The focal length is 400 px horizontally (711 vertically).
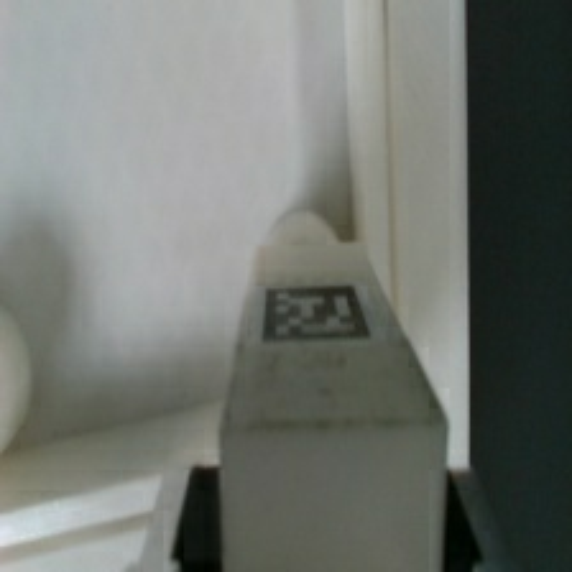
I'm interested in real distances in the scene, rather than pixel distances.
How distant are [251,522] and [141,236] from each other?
97mm

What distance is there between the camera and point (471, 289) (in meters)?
0.15

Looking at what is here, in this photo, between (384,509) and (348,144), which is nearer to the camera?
(384,509)

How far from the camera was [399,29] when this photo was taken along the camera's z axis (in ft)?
0.35

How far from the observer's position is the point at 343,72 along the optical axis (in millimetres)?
134

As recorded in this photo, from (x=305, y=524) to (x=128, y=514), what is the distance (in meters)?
0.09

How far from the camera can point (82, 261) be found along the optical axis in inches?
5.56

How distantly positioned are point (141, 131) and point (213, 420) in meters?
0.06

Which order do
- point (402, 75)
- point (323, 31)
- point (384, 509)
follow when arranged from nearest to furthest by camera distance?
point (384, 509), point (402, 75), point (323, 31)

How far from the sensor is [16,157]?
0.14 meters

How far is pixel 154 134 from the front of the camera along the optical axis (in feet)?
0.44

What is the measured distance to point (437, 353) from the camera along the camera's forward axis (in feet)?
0.40

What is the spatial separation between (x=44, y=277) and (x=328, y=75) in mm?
106

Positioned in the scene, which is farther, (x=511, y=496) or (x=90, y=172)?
(x=511, y=496)

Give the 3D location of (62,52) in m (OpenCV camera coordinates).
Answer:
(-0.073, -0.041, 0.130)

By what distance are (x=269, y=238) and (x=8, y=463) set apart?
0.347 feet

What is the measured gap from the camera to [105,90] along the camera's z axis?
132 mm

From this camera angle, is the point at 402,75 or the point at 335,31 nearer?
the point at 402,75

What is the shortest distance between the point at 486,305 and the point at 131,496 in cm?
13.0

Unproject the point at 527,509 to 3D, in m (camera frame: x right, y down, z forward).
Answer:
(0.096, 0.052, 0.164)

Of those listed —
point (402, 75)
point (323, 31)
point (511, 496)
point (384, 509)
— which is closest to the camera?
point (384, 509)

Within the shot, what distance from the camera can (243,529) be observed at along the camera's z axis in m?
0.06

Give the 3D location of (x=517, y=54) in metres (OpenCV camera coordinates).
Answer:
(0.076, -0.043, 0.136)
